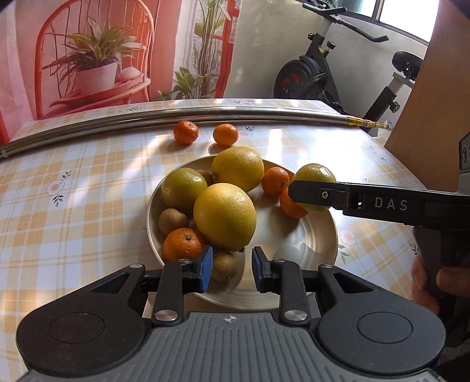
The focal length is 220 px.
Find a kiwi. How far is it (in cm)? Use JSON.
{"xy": [224, 266], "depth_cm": 17.1}
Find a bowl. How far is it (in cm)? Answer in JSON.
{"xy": [320, 250], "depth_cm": 21.7}
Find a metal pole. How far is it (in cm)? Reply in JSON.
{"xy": [206, 113], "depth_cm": 37.5}
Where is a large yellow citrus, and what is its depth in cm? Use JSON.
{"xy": [225, 216], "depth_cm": 17.5}
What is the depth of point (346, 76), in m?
1.121
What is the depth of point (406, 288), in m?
0.199
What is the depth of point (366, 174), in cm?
36.3
